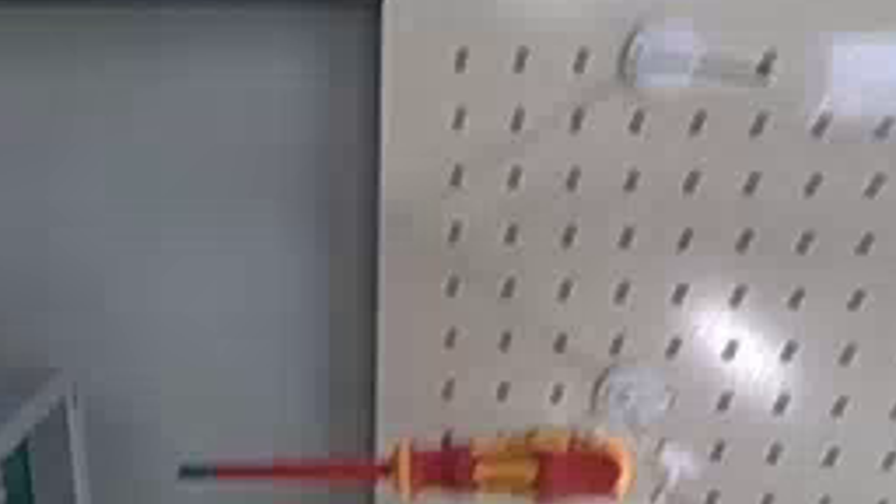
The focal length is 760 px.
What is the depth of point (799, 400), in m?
0.39
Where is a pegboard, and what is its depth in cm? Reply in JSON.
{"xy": [722, 229], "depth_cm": 37.9}
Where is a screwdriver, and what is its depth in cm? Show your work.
Pixel: (495, 467)
Edge pixels: (183, 467), (631, 467)
Size in the image = 631 − 183 = 448 px
True size ≈ 19.8 cm
Distance from the camera = focal length × true size ÷ size in the image = 760 × 19.8 ÷ 448 = 33.6 cm
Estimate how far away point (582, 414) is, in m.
0.41
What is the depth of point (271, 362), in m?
0.45
